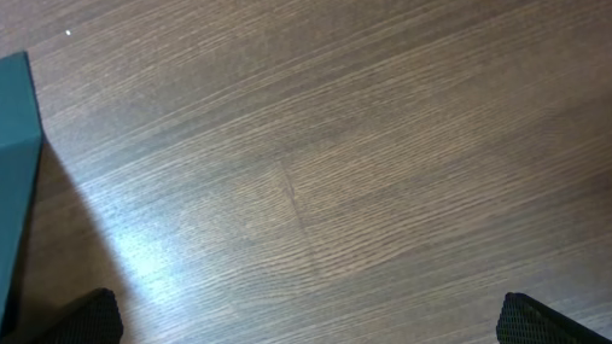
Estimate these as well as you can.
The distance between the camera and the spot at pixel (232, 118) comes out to 12 inches.
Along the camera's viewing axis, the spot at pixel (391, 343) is 11 inches out.
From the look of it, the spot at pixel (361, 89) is 12 inches from the camera.
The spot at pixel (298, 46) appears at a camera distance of 12 inches.
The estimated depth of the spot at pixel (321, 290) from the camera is 12 inches.
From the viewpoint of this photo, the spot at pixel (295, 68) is 12 inches away.
